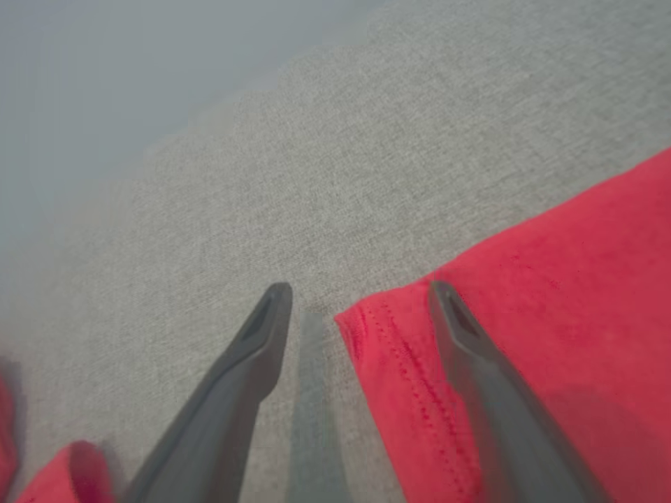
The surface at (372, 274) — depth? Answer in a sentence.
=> The z-distance from the camera to the surface at (372, 274) is 11.1 cm.
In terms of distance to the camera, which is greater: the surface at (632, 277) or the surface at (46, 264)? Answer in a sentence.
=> Looking at the surface at (632, 277) and the surface at (46, 264), the one further back is the surface at (46, 264).
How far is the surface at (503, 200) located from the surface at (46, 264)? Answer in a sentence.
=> The Euclidean distance from the surface at (503, 200) to the surface at (46, 264) measures 25.1 cm.
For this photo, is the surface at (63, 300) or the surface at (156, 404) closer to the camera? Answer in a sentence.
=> Weighing the surface at (63, 300) against the surface at (156, 404) for camera distance, the nearer is the surface at (156, 404).
